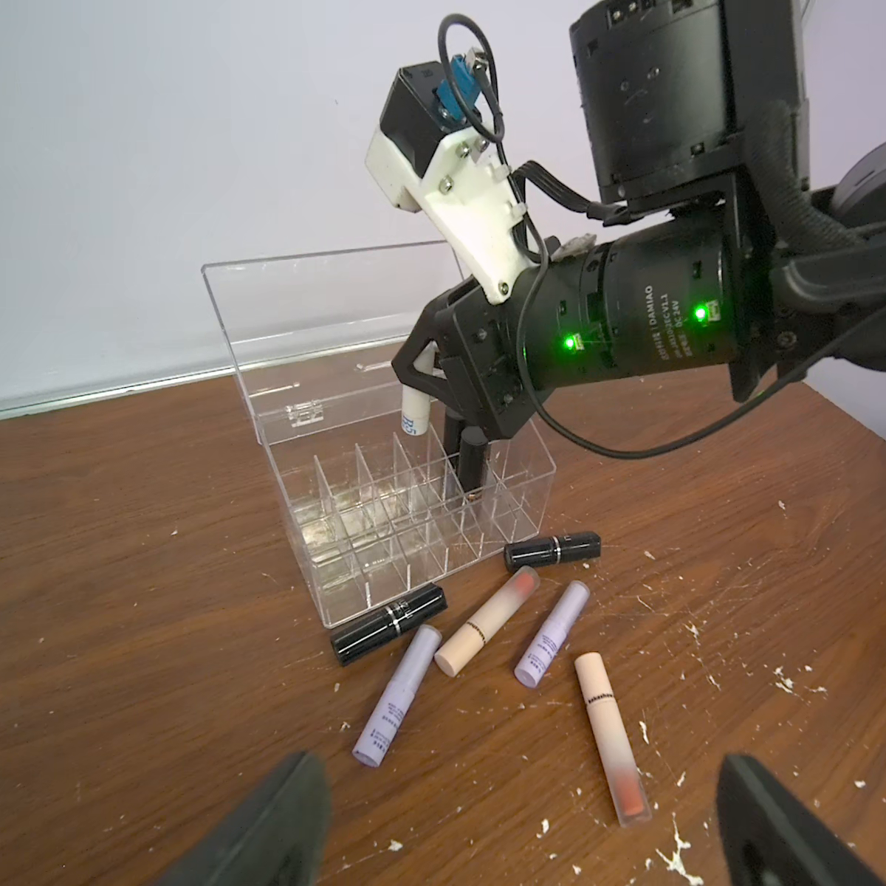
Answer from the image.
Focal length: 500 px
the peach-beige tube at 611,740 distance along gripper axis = 14 cm
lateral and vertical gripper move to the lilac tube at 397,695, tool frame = left by 7 cm, down by 15 cm
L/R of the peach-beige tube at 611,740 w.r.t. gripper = right
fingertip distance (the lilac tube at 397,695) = 22 cm
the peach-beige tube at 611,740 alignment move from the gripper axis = right by 6 cm, down by 18 cm
